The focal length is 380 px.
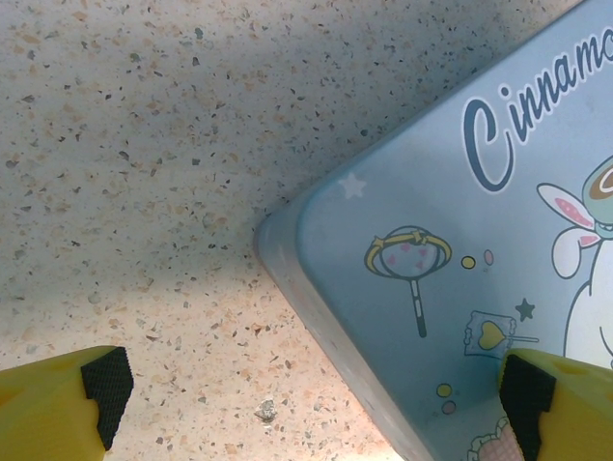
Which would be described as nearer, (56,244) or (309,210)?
(309,210)

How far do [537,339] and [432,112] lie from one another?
2.48 inches

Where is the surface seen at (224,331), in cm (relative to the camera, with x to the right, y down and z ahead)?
(-3.2, 3.9, 14.6)

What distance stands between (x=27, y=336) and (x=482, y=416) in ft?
0.468

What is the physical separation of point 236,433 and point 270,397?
0.018 metres

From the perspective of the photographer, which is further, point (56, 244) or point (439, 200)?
point (56, 244)

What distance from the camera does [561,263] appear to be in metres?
0.099

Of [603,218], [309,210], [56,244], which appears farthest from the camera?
[56,244]

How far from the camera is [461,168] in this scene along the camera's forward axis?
0.300 ft

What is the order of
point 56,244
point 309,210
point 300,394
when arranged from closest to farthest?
point 309,210
point 56,244
point 300,394

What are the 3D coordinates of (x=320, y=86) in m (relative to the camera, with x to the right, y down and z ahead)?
(0.006, -0.063, 0.163)

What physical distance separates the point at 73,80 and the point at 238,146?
63 millimetres

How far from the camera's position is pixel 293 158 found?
0.158 meters

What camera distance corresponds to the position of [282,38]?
0.522 ft

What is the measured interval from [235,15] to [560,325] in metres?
0.159

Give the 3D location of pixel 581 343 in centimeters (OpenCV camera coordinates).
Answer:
(7.4, 3.0, 10.0)

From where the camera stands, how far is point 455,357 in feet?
0.287

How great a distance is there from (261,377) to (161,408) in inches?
1.49

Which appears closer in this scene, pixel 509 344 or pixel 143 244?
pixel 509 344

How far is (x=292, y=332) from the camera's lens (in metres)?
0.154

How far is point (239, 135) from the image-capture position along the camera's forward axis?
5.97 inches

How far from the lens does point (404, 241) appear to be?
3.37 inches

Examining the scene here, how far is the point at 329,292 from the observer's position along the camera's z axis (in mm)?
80
